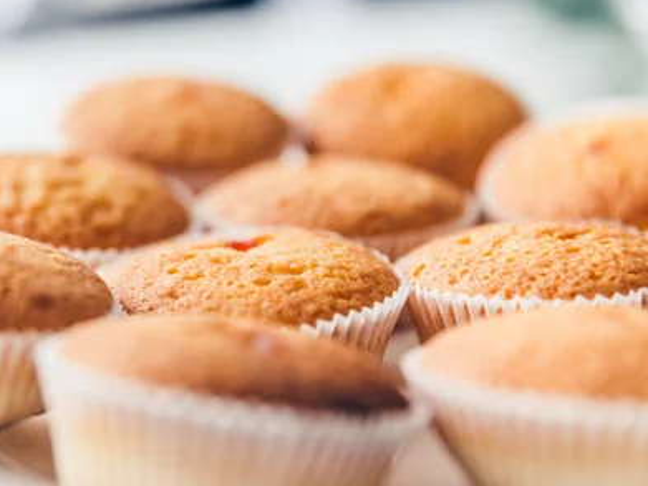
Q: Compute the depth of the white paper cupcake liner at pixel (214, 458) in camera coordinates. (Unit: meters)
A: 0.383
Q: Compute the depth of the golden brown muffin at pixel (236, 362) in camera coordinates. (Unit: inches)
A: 15.2
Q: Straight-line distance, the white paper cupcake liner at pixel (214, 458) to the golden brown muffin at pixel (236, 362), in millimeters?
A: 18
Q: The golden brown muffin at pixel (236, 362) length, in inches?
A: 2.4
